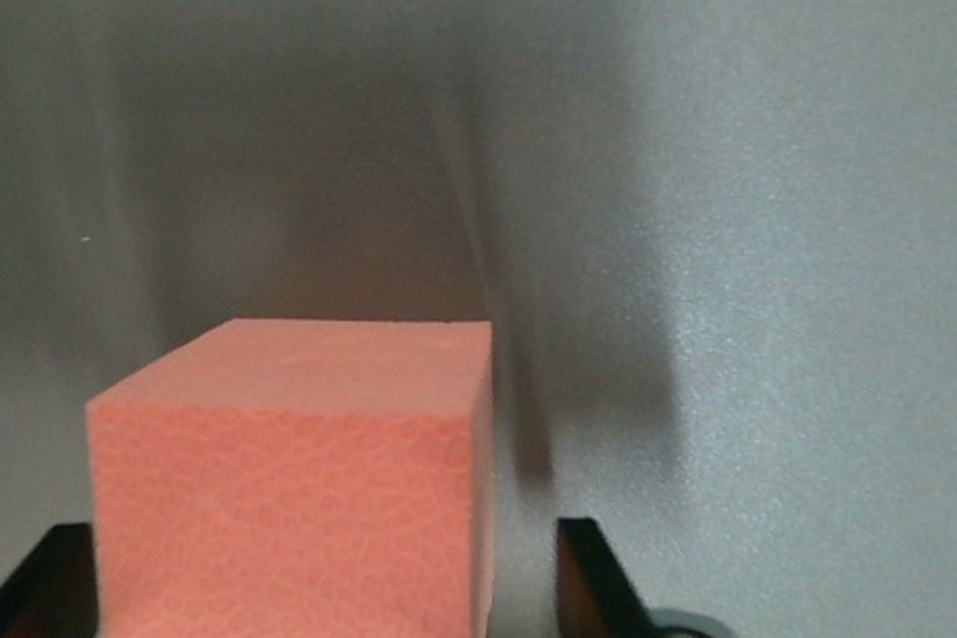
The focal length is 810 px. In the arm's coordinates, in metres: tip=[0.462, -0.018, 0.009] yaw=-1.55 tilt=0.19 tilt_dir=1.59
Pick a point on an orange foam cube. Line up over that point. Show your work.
Orange foam cube: at (295, 538)
Where the gripper would land: (326, 534)
Offset right in the picture ~ 0.006 m (measured parallel to the ground, though from here the point appears left of the landing spot)
Offset up in the picture ~ 0.021 m
Picture right, in the arm's axes = (cos(yaw), sin(yaw)) = (cos(-1.55), sin(-1.55)) = (0.021, -1.000)
Picture up, in the arm's axes = (-sin(yaw), cos(yaw)) = (1.000, 0.021)
Move = offset right * picture right + offset up * picture up = 0.006 * (0.021, -1.000) + 0.021 * (1.000, 0.021) = (0.021, -0.006) m
Goal = tip + move = (0.462, -0.018) + (0.021, -0.006) = (0.483, -0.024) m
Length of the move = sqrt(0.021**2 + (-0.006)**2) = 0.022 m
Lined up before the move (within 0.02 m)? 0.022 >= 0.02, so no
